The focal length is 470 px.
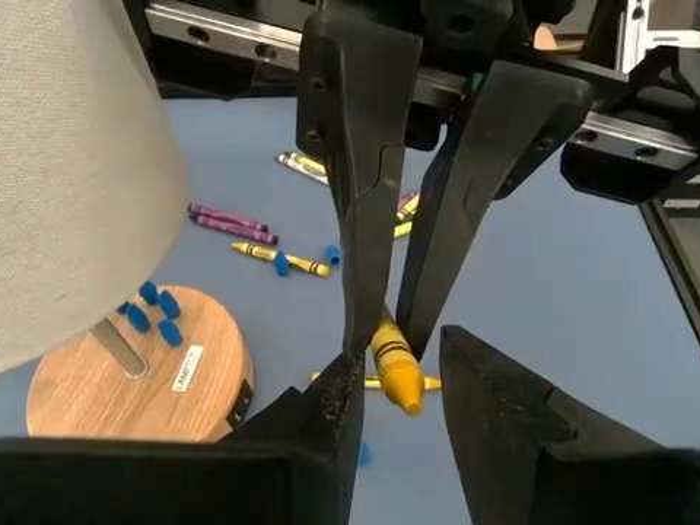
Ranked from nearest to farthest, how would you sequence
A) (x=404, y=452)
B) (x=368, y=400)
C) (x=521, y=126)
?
(x=521, y=126) → (x=404, y=452) → (x=368, y=400)

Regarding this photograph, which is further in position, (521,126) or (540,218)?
(540,218)

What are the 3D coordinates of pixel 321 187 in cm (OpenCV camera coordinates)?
(-2.8, -7.3, 45.9)

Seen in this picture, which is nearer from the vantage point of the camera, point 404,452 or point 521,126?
point 521,126

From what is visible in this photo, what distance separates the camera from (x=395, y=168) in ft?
0.402

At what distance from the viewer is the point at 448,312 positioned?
36.2cm

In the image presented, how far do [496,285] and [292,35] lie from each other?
28.4cm

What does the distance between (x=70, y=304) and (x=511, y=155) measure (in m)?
0.143

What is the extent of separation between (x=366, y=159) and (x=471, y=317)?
0.262 meters

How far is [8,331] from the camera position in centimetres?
14.3

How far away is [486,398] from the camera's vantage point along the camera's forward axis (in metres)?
0.074

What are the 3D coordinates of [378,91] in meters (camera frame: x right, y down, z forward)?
(0.007, -0.043, 0.120)

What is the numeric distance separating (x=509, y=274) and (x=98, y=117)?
0.322 metres

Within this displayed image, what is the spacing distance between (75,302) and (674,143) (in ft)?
0.652

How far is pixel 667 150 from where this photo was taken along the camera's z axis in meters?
0.148

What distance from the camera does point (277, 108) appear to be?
0.546 m

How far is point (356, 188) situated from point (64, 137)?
0.084 metres

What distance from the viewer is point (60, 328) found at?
153mm

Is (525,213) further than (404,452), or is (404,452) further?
(525,213)

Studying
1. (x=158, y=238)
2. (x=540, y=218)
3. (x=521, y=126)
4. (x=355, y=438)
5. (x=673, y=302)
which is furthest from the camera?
(x=540, y=218)

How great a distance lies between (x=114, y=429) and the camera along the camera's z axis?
280 mm

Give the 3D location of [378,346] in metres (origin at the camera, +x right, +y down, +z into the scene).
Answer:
(0.007, 0.021, 0.116)

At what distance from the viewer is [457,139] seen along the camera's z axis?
12.6 cm
